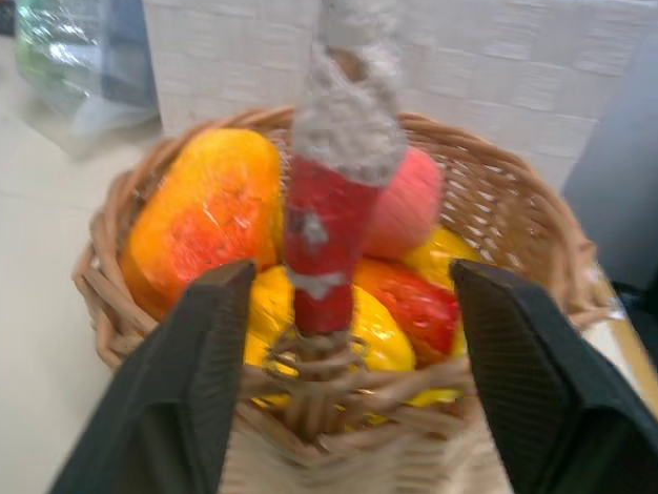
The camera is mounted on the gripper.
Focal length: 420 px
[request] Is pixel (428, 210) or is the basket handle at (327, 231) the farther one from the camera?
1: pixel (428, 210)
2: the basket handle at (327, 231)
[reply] 1
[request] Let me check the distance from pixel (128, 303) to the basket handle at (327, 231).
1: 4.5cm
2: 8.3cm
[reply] 2
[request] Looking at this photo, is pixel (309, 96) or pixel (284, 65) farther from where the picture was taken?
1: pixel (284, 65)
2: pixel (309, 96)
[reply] 1
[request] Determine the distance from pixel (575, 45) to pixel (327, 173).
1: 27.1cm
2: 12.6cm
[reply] 1
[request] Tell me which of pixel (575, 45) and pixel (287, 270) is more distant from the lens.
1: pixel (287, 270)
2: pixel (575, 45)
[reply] 2
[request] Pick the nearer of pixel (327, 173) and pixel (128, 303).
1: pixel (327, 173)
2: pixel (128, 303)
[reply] 1
